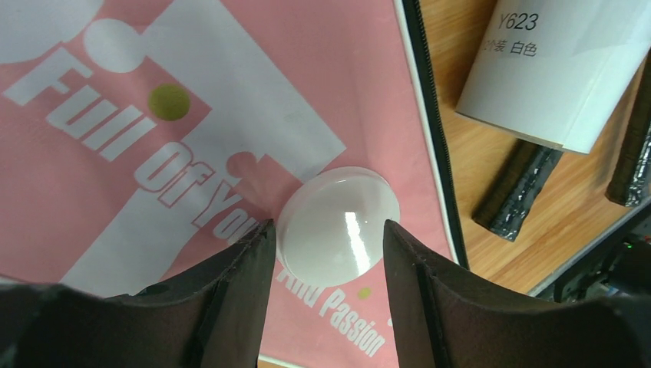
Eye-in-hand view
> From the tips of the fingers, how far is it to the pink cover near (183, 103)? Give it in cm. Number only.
7.8
